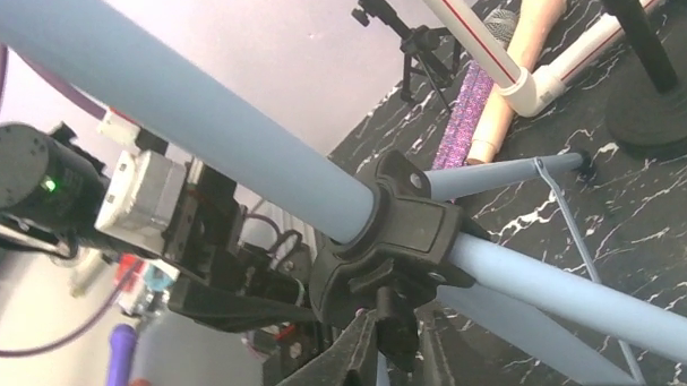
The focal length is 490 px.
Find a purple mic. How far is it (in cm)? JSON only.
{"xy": [500, 20], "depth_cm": 54.8}
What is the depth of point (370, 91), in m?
0.799
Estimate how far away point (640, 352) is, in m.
0.333
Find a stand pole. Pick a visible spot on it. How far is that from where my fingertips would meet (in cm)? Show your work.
Where the fingertips would meet: pixel (400, 318), depth ≈ 14.9 cm
Stand pole: pixel (531, 281), depth ≈ 14.1 cm
Forward = object depth − fingertip depth = 14.1 − 14.9 = -0.8 cm
Right of the fingertips ≈ 3.7 cm
Down from the fingertips ≈ -1.2 cm
Straight-line distance = √(forward² + right² + down²) = √((-0.8)² + 3.7² + (-1.2)²) = 4.0 cm
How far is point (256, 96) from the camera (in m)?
0.769
